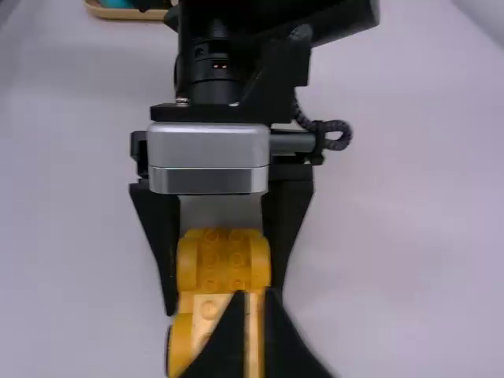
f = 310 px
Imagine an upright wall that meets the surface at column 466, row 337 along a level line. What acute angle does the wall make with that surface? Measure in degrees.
90
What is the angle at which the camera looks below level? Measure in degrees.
53
